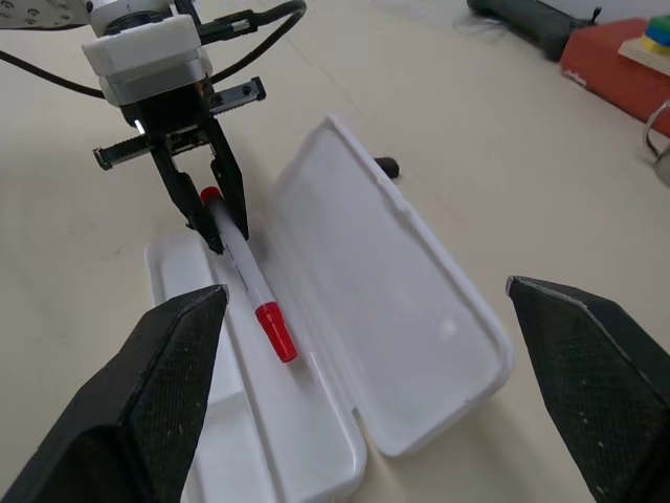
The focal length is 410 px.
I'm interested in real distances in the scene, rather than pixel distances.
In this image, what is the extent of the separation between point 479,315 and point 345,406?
9.6 centimetres

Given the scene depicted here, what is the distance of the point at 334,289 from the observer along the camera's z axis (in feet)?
0.800

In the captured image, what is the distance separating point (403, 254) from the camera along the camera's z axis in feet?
0.657

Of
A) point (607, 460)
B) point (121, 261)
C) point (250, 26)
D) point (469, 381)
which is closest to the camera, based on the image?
point (607, 460)

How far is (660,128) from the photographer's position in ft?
1.451

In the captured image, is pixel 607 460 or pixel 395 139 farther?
pixel 395 139

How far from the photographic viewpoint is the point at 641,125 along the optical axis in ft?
1.496

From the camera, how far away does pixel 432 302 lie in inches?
7.26

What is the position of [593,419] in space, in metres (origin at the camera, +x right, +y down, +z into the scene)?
(0.045, 0.029, 0.070)

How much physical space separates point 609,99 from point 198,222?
0.503 meters

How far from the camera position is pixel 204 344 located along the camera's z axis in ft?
0.283

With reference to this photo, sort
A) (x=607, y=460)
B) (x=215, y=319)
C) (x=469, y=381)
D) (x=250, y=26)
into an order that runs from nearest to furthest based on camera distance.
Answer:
(x=607, y=460)
(x=215, y=319)
(x=469, y=381)
(x=250, y=26)

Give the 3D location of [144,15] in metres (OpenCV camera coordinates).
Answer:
(-0.097, -0.124, 0.214)

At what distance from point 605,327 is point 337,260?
0.588ft

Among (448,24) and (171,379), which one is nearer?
(171,379)

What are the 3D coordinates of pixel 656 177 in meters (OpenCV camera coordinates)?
(0.315, -0.071, 0.392)

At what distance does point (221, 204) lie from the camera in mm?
261

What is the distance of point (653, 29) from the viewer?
1.459 feet

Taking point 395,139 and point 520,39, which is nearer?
point 395,139

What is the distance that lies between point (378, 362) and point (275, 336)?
56mm

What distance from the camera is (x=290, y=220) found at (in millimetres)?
285

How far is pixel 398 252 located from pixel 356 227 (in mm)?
36

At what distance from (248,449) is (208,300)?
0.476 feet
